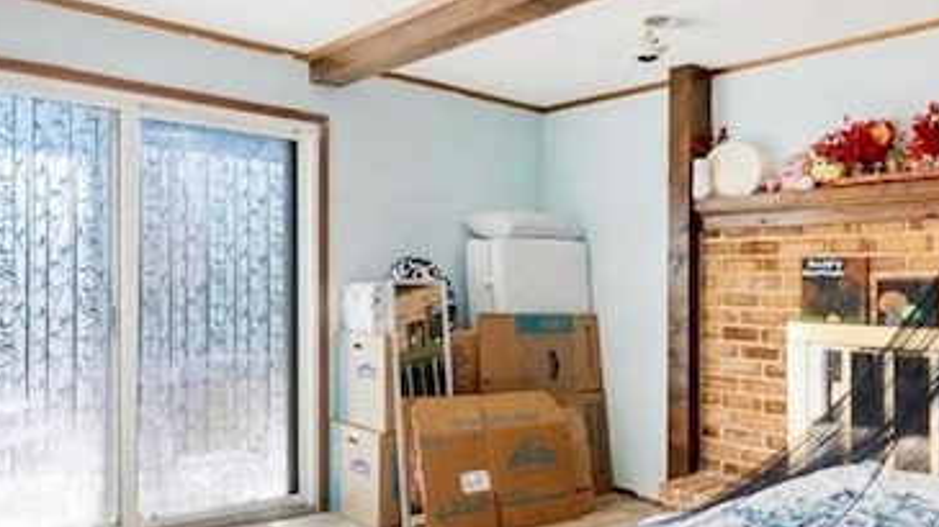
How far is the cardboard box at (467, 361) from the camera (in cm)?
460.5
